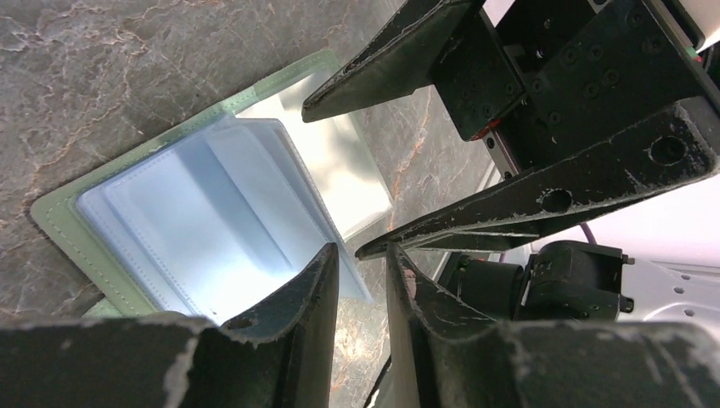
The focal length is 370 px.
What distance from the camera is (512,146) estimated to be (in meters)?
0.18

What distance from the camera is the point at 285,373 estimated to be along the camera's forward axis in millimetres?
53

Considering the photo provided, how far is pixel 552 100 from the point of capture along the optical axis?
14.5 centimetres

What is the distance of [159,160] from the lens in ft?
0.47

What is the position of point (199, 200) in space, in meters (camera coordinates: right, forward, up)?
(-0.072, 0.159, 0.002)

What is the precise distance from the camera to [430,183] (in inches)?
13.84

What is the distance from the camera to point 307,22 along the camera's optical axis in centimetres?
21.6

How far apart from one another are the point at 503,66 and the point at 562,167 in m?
0.06

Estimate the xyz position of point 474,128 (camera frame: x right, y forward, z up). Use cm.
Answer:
(5.4, 18.4, 3.8)

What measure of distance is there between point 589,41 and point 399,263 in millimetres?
101

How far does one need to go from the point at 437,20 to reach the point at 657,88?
82 millimetres

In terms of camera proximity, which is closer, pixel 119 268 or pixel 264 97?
pixel 119 268

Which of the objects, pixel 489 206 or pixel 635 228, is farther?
pixel 635 228

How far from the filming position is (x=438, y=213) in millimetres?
145

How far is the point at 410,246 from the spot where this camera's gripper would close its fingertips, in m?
0.02

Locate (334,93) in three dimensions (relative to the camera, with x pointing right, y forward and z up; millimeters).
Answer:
(-14, 167, 51)

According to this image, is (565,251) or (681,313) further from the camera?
(565,251)

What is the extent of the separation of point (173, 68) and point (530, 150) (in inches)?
6.46

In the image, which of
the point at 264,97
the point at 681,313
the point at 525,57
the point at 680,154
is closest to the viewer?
the point at 680,154

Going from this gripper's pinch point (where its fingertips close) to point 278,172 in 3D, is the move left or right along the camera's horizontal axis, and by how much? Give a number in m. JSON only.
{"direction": "left", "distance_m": 0.033}

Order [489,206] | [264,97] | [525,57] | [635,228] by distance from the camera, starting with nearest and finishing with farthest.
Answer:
[489,206] → [525,57] → [264,97] → [635,228]

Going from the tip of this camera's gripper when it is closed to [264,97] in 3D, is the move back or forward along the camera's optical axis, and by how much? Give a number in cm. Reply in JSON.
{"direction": "forward", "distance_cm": 4.0}

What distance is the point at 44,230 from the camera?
11.9 centimetres

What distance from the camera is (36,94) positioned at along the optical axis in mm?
119

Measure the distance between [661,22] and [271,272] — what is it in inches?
7.29

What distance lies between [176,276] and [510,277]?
298 mm

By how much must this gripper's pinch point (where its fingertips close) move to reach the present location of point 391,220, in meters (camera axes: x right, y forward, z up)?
(0.023, 0.148, 0.006)
